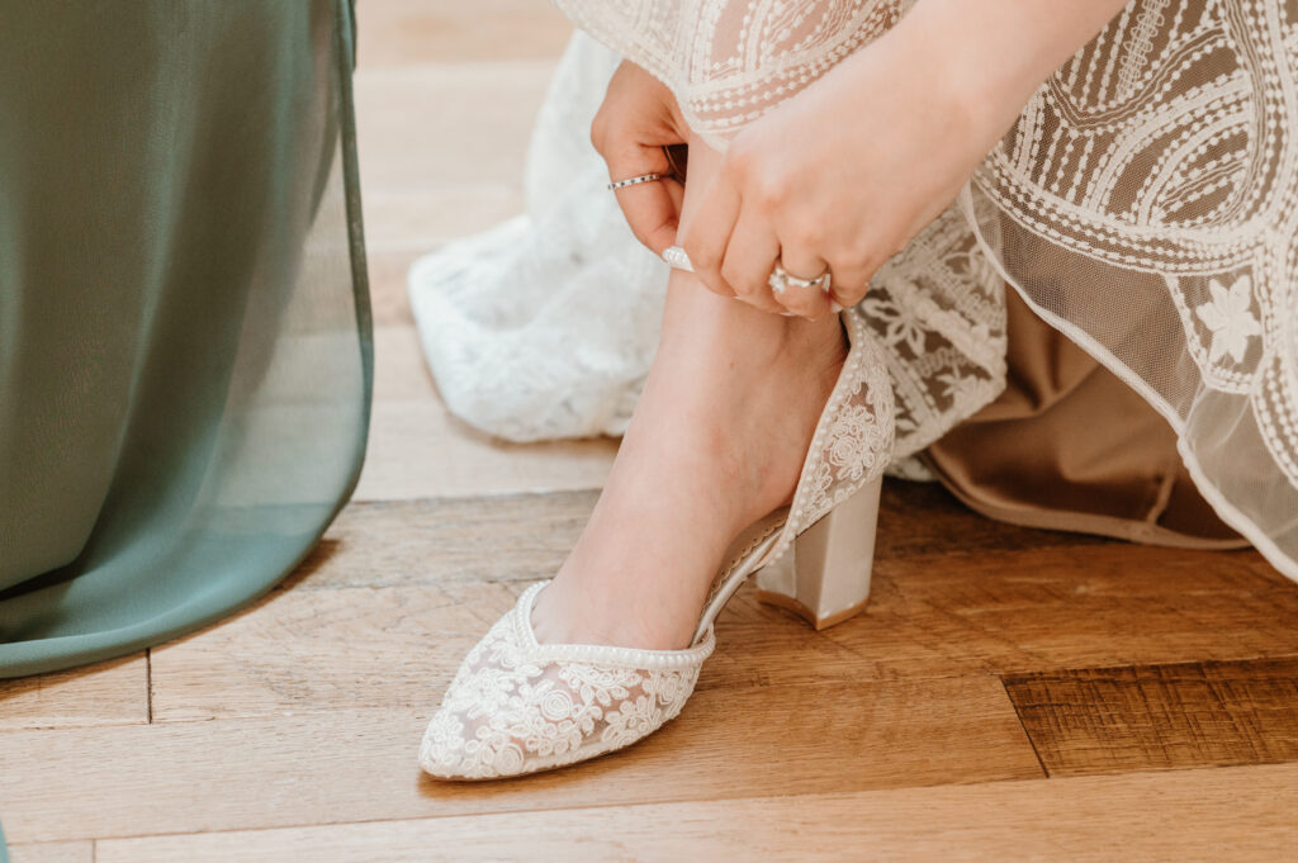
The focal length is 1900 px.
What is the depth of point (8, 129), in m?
0.766
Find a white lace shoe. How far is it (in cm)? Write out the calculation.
Pixel: (653, 686)
Edge pixels: (435, 774), (890, 447)
Size in the image = sqrt((890 - 435)**2 + (774 - 447)**2) = 560 px
Physical size ~ 23.0 cm
Distance = focal length * physical size / size in the image = 1900 * 23.0 / 560 = 78.0 cm
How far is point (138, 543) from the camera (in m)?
0.852
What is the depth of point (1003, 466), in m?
0.945
